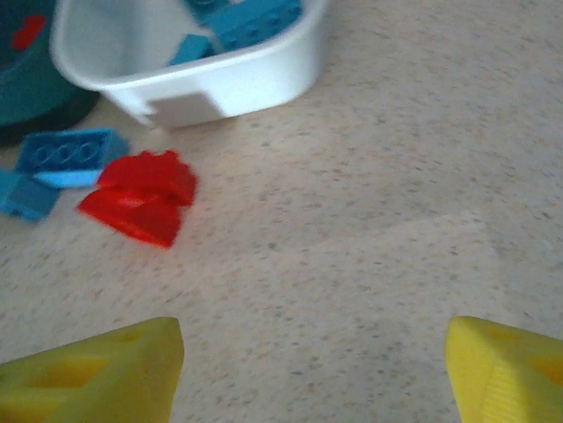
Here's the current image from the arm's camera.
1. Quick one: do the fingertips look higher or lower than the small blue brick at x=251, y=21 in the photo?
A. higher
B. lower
B. lower
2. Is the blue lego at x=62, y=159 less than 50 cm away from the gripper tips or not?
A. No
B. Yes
B. Yes
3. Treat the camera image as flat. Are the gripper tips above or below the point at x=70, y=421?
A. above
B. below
A. above
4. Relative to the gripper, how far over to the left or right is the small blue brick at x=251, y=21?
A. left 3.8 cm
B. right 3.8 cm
A. left 3.8 cm
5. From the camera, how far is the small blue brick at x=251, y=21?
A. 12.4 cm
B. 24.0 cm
B. 24.0 cm
